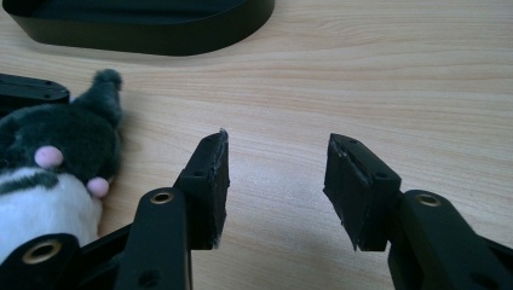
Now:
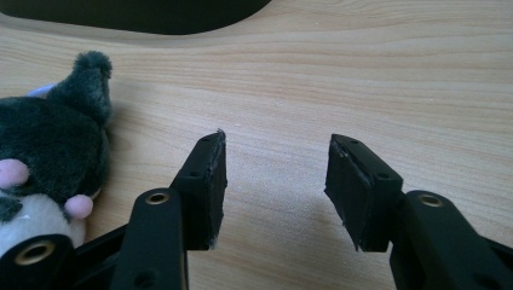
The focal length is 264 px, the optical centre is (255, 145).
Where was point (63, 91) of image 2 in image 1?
[84, 100]
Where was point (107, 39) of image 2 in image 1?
[122, 60]
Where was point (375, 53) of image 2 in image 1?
[349, 68]
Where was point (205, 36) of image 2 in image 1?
[205, 57]
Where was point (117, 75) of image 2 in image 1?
[130, 90]
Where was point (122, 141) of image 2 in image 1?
[132, 144]
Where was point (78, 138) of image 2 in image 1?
[99, 137]
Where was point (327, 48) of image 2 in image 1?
[308, 65]
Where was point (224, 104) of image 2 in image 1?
[219, 112]
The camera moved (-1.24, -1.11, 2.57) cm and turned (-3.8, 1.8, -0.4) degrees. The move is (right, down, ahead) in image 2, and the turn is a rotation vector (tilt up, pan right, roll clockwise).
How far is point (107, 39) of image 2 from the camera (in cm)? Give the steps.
Same point in image 1: (122, 60)
Lens distortion: small
Without the rotation = (122, 60) rotated by (3.8, -1.8, 0.4) degrees = (109, 38)
Parallax in x = 109 - 107 = 2 px, too small to triangulate
Depth ≈ 20.0 cm
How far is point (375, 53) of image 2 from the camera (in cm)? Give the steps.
Same point in image 1: (349, 68)
Lens distortion: small
Without the rotation = (349, 68) rotated by (3.8, -1.8, 0.4) degrees = (342, 50)
Parallax in x = 342 - 375 = -33 px
Pixels from centre = 342 - 255 = 87 px
Depth = (focal length * move right - pixels from centre * move ahead) / parallax = (264 * (-1.24) - 87 * 2.57) / (-33) = (-327.36 - 223.59) / (-33) = -550.95 / (-33) = 16.7 cm
